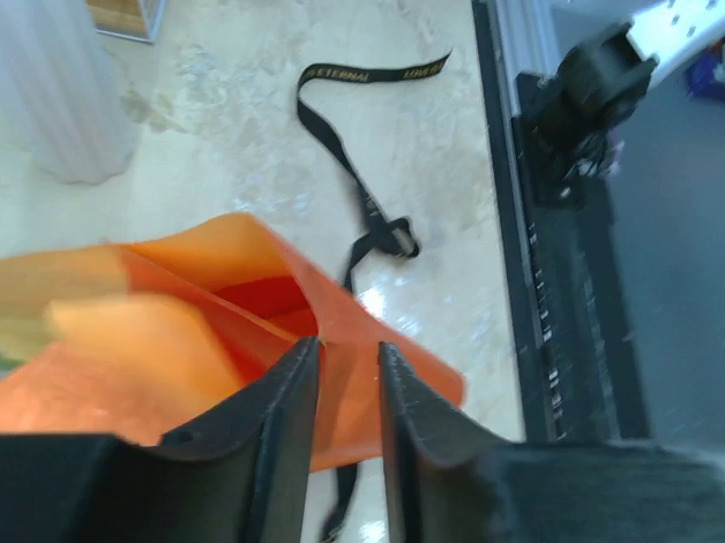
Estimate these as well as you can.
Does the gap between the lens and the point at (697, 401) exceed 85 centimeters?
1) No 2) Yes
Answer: 1
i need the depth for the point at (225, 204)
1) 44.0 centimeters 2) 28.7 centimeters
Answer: 1
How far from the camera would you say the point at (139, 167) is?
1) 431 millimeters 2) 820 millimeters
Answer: 1
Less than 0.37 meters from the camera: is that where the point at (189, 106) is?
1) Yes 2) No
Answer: 2
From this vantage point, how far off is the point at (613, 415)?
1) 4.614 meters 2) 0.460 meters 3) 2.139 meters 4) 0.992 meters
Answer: 2
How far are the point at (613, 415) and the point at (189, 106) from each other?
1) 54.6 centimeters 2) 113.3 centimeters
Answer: 1
